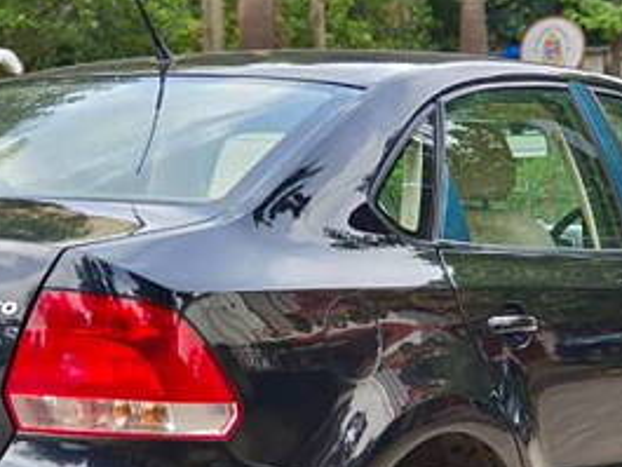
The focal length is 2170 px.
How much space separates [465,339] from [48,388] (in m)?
1.01

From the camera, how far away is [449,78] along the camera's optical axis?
4922mm

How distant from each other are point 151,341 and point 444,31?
46268 mm

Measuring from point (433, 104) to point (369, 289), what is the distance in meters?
0.69

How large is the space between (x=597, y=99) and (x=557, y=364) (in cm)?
92

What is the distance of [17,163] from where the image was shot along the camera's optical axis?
15.2 feet

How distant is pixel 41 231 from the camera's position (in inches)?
158

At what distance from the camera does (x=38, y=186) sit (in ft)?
14.7

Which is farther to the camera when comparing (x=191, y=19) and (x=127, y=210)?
(x=191, y=19)

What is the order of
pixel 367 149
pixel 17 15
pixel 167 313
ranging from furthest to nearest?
pixel 17 15, pixel 367 149, pixel 167 313

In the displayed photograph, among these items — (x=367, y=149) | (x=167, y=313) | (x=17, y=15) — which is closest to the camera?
(x=167, y=313)

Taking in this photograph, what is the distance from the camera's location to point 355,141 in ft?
14.8

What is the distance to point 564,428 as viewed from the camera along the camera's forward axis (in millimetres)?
4758

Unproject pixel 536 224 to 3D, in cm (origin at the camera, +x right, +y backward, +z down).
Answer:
(52, -498, -2)

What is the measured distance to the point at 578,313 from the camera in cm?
486

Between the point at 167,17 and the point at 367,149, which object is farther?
the point at 167,17

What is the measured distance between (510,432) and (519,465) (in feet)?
0.30

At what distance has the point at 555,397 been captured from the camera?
4.72 metres

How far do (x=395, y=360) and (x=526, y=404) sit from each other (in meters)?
0.50

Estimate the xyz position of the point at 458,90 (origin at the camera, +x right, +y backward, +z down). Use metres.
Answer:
(0.33, -4.93, -0.32)

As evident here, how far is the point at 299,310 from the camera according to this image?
406cm

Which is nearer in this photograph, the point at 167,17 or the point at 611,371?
the point at 611,371

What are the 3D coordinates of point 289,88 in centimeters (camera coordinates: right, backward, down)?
(-5, -478, -32)
